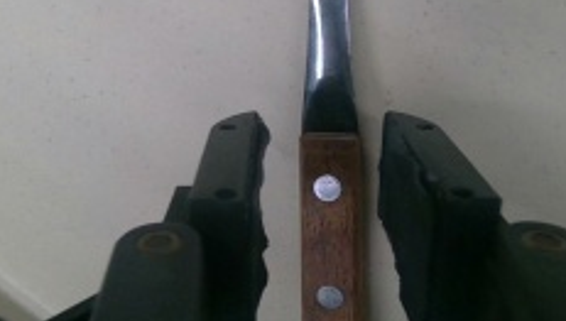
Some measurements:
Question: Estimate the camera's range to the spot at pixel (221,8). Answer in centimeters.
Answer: 12.5 centimeters.

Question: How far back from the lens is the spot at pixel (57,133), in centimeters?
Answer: 14.7 centimeters.

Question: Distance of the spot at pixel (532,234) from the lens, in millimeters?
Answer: 71 millimeters.

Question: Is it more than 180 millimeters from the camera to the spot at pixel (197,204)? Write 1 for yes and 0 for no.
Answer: 0

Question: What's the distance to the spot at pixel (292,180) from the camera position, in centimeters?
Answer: 13.4 centimeters.

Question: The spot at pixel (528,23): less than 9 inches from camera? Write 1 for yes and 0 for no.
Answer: 1

